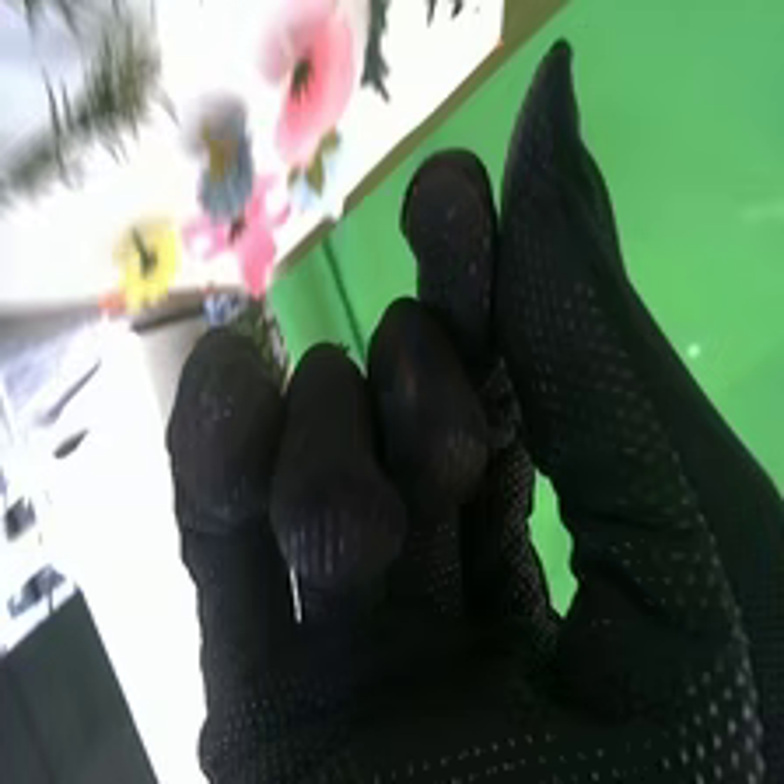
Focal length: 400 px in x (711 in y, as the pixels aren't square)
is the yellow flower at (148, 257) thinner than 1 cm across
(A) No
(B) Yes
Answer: A
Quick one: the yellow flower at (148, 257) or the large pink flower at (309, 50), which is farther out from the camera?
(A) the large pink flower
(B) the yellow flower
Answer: B
